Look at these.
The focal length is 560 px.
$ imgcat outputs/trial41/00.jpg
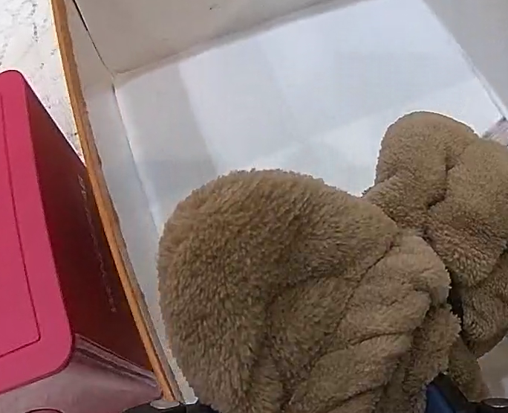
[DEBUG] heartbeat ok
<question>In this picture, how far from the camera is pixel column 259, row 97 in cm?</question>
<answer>30.6</answer>
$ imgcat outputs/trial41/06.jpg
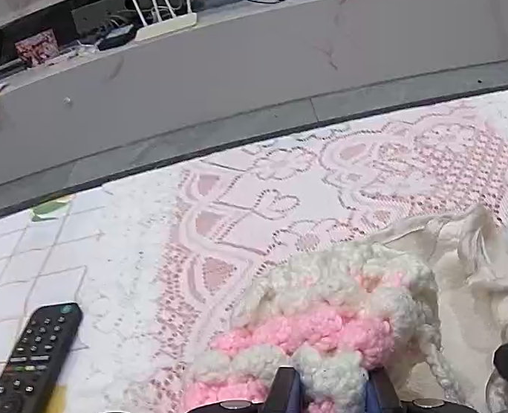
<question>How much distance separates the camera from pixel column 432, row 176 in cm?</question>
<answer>41.2</answer>
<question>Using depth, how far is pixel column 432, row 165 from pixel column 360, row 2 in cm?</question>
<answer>124.3</answer>
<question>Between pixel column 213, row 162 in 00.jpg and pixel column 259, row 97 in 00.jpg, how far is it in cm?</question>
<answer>4.6</answer>
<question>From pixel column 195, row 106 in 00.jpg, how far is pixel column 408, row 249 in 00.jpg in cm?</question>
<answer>21.4</answer>
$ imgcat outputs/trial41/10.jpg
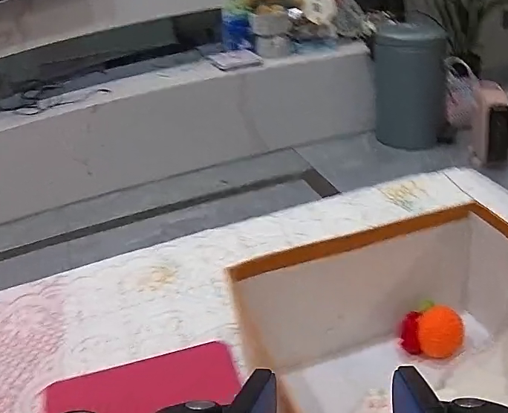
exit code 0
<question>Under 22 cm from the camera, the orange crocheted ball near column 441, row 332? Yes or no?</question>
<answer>no</answer>
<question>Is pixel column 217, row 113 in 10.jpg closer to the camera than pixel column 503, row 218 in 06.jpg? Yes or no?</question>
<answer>no</answer>
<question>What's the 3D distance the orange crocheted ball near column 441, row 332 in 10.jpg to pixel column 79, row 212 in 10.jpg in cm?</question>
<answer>144.5</answer>
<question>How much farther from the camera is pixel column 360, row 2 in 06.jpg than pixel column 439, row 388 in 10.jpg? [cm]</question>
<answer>113.1</answer>
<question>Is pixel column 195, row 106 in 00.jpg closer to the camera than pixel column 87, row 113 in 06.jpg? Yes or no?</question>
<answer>yes</answer>
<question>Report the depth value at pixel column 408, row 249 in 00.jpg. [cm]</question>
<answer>11.6</answer>
